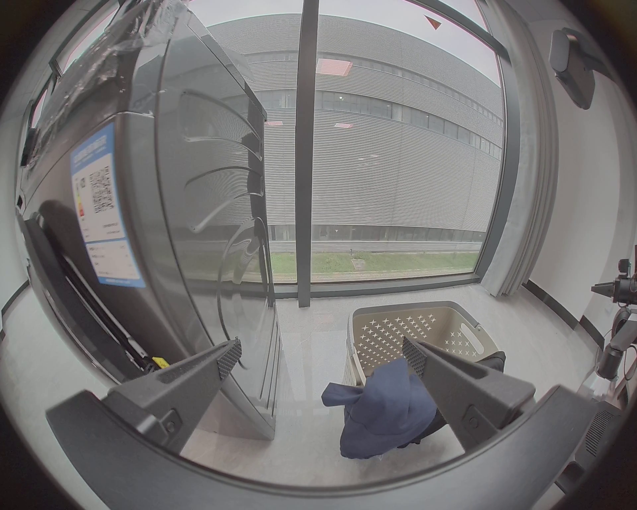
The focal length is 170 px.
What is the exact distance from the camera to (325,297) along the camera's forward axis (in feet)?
3.316

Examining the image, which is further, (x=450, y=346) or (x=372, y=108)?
(x=372, y=108)

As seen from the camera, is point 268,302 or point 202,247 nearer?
point 202,247

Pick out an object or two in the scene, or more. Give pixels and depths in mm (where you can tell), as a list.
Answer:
- basket (424, 325): 487 mm
- blue garment (385, 408): 203 mm
- machine (133, 219)

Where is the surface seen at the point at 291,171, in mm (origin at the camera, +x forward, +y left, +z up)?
(735, 120, 380)

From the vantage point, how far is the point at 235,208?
235 millimetres

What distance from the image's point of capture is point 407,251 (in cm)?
104.1

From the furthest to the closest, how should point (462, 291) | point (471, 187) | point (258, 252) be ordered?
point (462, 291)
point (471, 187)
point (258, 252)

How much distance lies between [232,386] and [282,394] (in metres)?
0.440

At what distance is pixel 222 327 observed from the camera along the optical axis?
186 mm

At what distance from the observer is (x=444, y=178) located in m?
0.850

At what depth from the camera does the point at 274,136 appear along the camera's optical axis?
2.187 feet

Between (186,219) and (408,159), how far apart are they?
3.352 feet

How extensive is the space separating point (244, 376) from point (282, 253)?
2.380 feet

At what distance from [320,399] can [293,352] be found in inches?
9.09

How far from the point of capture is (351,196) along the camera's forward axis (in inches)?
33.94

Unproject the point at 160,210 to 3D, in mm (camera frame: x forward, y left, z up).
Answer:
(92, 110, 31)

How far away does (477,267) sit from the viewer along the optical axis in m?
1.167
